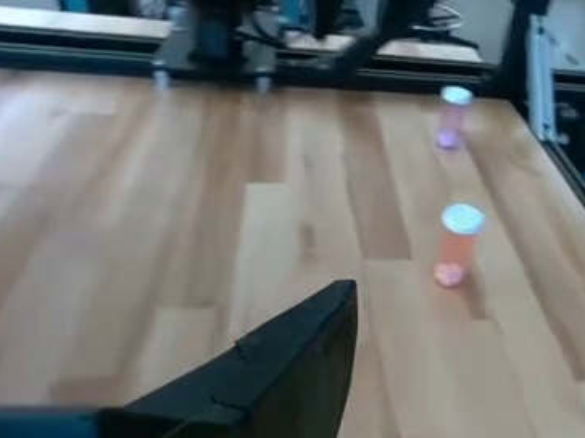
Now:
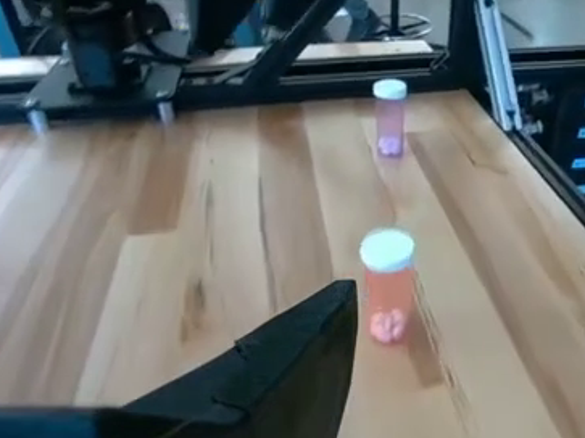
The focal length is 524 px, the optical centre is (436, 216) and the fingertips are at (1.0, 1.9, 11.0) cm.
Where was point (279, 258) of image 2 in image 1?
[365, 216]
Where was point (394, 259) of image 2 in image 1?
[468, 225]
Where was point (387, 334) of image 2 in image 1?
[449, 280]
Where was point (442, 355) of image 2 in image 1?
[487, 300]
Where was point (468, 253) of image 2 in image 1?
[506, 231]
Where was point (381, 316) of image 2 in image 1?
[444, 266]
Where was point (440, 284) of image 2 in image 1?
[486, 251]
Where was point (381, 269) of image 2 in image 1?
[458, 231]
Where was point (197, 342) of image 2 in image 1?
[310, 267]
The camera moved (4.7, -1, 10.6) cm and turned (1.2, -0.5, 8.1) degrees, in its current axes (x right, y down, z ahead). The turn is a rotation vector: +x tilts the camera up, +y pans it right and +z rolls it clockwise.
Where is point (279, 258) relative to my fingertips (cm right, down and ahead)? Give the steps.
Match in image 1: (365, 216)
Lens distortion: small
Corrected for the turn = (365, 216) rotated by (-1.2, 0.5, -8.1) degrees = (371, 237)
Parallax in x = 371 - 279 = 92 px
Pixels from centre = 371 - 436 = -65 px
Depth = (focal length * move right - pixels from centre * move ahead) / parallax = (524 * 4.7 - (-65) * 10.6) / 92 = (2462.8 - (-689)) / 92 = 3151.8 / 92 = 34.3 cm
Right of the camera = (x - centre x) * depth / focal length = (279 - 436) * 34.3 / 524 = -10.3 cm
Down from the camera = (y - centre y) * depth / focal length = (258 - 216) * 34.3 / 524 = 2.7 cm
From the fingertips = (right, down, depth) - fingertips = (-10.3, 2.7, 34.3) - (1.0, 1.9, 11.0) = (-11.3, 0.8, 23.3) cm
Would the fingertips close on that exact spot? no
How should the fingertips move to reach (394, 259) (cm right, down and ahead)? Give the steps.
Match in image 1: (468, 225)
Lens distortion: small
Corrected for the turn = (468, 225) rotated by (-1.2, 0.5, -8.1) degrees = (474, 231)
Parallax in x = 474 - 394 = 80 px
Pixels from centre = 474 - 436 = 38 px
Depth = (focal length * move right - pixels from centre * move ahead) / parallax = (524 * 4.7 - 38 * 10.6) / 80 = (2462.8 - 402.8) / 80 = 2060 / 80 = 25.8 cm
Right of the camera = (x - centre x) * depth / focal length = (394 - 436) * 25.8 / 524 = -2.1 cm
Down from the camera = (y - centre y) * depth / focal length = (259 - 216) * 25.8 / 524 = 2.1 cm
From the fingertips = (right, down, depth) - fingertips = (-2.1, 2.1, 25.8) - (1.0, 1.9, 11.0) = (-3.1, 0.2, 14.8) cm
Would the fingertips close on that exact spot? no
